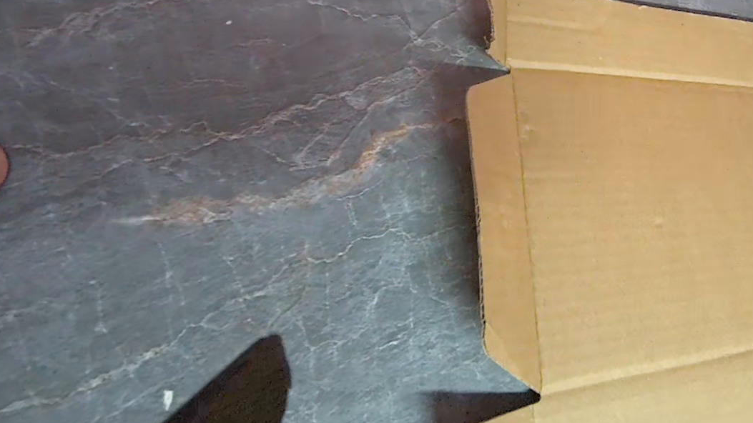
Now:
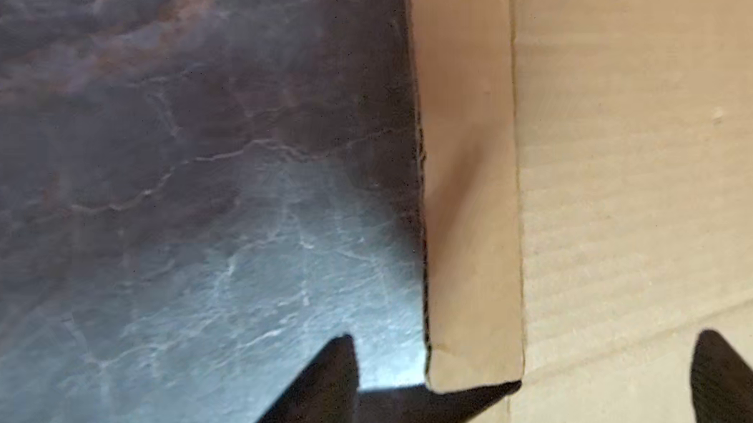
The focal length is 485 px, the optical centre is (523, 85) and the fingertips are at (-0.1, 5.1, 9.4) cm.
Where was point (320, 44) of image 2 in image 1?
[423, 179]
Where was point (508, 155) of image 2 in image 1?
[523, 240]
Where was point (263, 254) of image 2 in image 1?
[391, 293]
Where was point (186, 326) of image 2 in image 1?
[352, 332]
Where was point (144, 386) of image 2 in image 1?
[329, 365]
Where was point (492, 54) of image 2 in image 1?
[511, 182]
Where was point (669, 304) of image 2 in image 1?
[641, 353]
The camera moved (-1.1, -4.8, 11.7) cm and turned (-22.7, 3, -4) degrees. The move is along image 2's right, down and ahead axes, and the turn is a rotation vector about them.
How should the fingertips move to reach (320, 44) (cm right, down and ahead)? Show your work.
Same point in image 1: (423, 179)
Lens distortion: small
Corrected for the turn = (423, 179) rotated by (22.7, -3, 4) degrees = (396, -24)
Parallax in x = 396 - 320 = 76 px
Pixels from centre = 396 - 523 = -127 px
Depth = (focal length * move right - pixels from centre * move ahead) / parallax = (485 * (-1.1) - (-127) * 11.7) / 76 = (-533.5 - (-1485.9)) / 76 = 952.4 / 76 = 12.5 cm
Right of the camera = (x - centre x) * depth / focal length = (320 - 523) * 12.5 / 485 = -5.2 cm
Down from the camera = (y - centre y) * depth / focal length = (44 - 85) * 12.5 / 485 = -1.1 cm
From the fingertips = (right, down, depth) - fingertips = (-5.2, -1.1, 12.5) - (-0.1, 5.1, 9.4) = (-5.1, -6.2, 3.1) cm
Would the fingertips close on that exact spot? no
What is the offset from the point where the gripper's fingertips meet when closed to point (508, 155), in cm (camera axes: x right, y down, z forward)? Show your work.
Same point in image 1: (523, 240)
Lens distortion: small, but non-square pixels can throw off triangulation
Depth by eye ≈ 14.8 cm
Right of the camera = (x - centre x) * depth / focal length = (508 - 523) * 14.8 / 485 = -0.5 cm
Down from the camera = (y - centre y) * depth / focal length = (155 - 85) * 14.8 / 485 = 2.1 cm
From the fingertips = (right, down, depth) - fingertips = (-0.5, 2.1, 14.8) - (-0.1, 5.1, 9.4) = (-0.4, -3.0, 5.4) cm
Would the fingertips close on that exact spot? no
